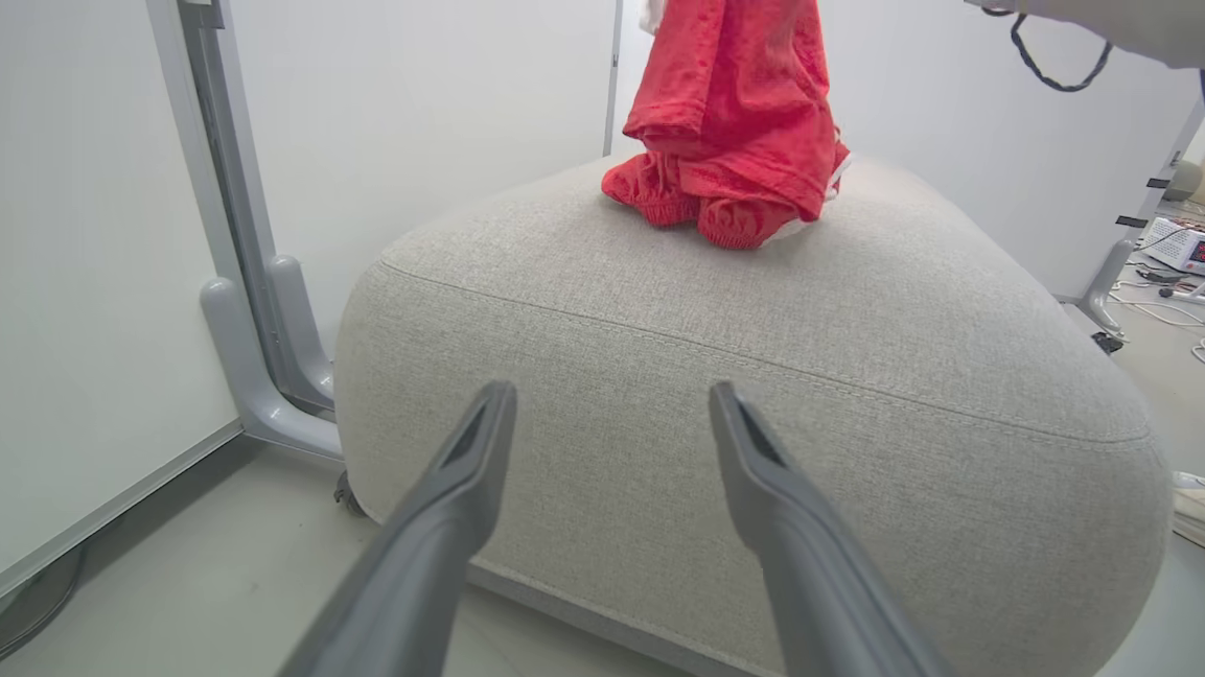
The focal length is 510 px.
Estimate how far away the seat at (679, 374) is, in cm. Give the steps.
True size ≈ 51.2 cm
Endpoints: (381, 255), (1161, 568)
Size in pixels = sqrt((1161 - 381)^2 + (568 - 255)^2) = 840 px
Depth = focal length * true size / size in pixels = 510 * 51.2 / 840 = 31.1 cm
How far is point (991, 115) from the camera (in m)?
0.986
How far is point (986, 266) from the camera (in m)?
0.369
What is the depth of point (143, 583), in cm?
47.1
